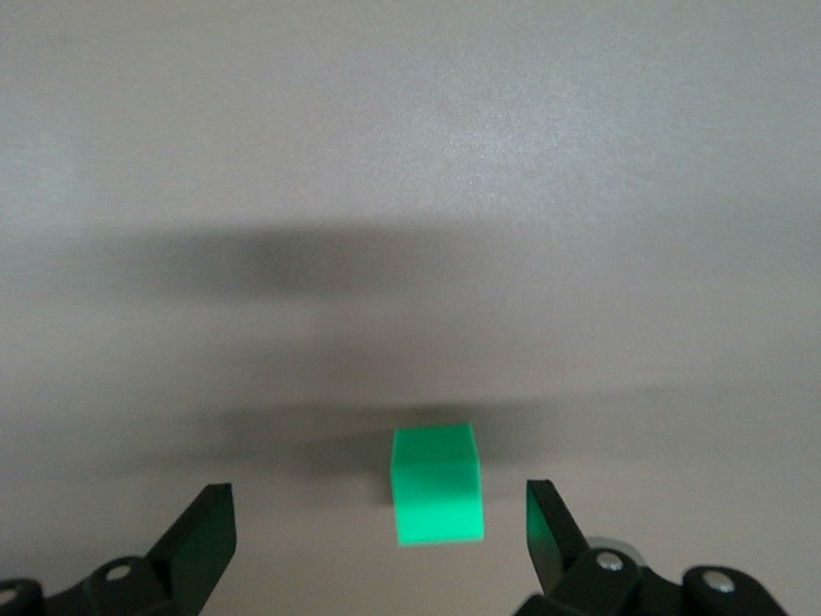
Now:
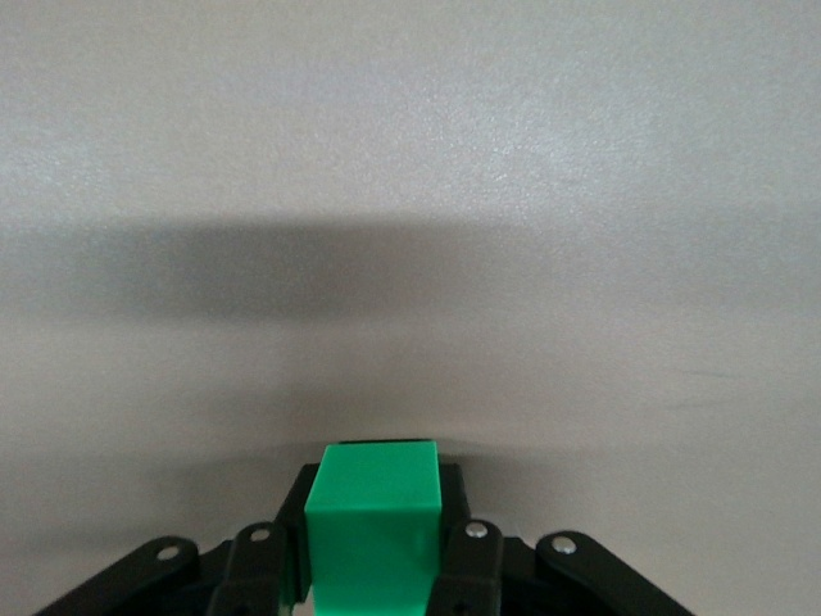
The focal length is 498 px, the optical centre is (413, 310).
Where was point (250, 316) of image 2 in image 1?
[345, 335]
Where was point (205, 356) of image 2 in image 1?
[313, 363]
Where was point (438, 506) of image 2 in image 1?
[477, 459]
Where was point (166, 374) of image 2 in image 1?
[285, 376]
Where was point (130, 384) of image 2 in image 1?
[260, 384]
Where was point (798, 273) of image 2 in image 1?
[726, 296]
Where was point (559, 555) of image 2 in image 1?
on the gripper
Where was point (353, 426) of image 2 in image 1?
[416, 410]
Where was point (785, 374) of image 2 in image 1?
[721, 366]
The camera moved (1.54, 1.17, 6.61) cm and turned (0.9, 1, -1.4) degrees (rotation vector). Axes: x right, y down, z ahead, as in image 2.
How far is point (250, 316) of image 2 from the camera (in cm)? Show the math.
Same point in image 1: (345, 335)
Lens distortion: small
With the camera's turn undone = (345, 335) rotated by (-0.9, -1, 1.4) degrees = (335, 341)
Disparity in x = 335 - 250 = 85 px
Pixels from centre = 335 - 413 = -78 px
Depth = (focal length · move right - pixels from centre · move ahead) / disparity = (498 · 1.54 - (-78) · 6.61) / 85 = (766.92 - (-515.58)) / 85 = 1282.5 / 85 = 15.1 cm
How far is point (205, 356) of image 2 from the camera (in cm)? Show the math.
Same point in image 1: (313, 363)
Lens distortion: small
With the camera's turn undone = (313, 363) rotated by (-0.9, -1, 1.4) degrees = (302, 369)
Disparity in x = 302 - 205 = 97 px
Pixels from centre = 302 - 413 = -111 px
Depth = (focal length · move right - pixels from centre · move ahead) / disparity = (498 · 1.54 - (-111) · 6.61) / 97 = (766.92 - (-733.71)) / 97 = 1500.63 / 97 = 15.5 cm
